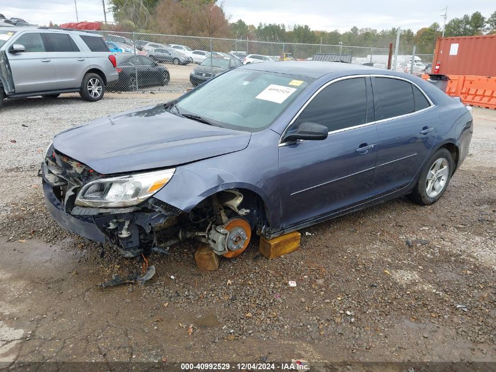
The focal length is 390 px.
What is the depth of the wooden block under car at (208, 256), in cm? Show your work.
Opposite edges: (206, 244), (206, 271)
True size ~ 22.9 cm
Apparent size = 271 - 244 = 27 px
Depth = focal length * true size / apparent size = 390 * 22.9 / 27 = 330.8 cm
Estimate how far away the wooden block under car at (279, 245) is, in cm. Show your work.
Opposite edges: (258, 249), (300, 242)
True size ~ 38.8 cm
Apparent size = sqrt((300 - 258)**2 + (249 - 242)**2) = 43 px
Depth = focal length * true size / apparent size = 390 * 38.8 / 43 = 351.9 cm
